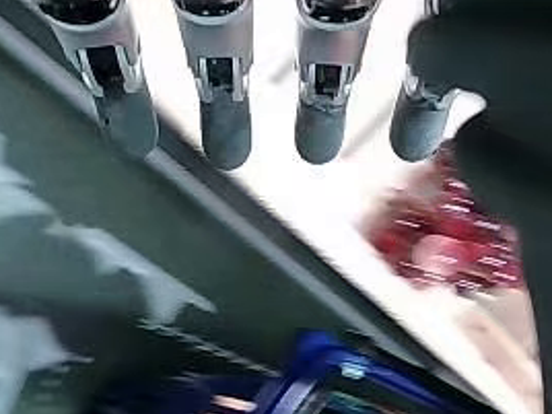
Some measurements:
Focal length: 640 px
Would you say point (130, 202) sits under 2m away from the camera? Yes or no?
Yes.
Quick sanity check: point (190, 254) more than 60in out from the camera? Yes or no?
No.
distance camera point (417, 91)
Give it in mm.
Approximately 151mm.
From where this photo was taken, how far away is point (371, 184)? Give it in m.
Approximately 0.412m.
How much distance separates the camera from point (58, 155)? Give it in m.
Approximately 0.654m.
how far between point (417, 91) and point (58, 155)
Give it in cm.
Approximately 56.2cm.
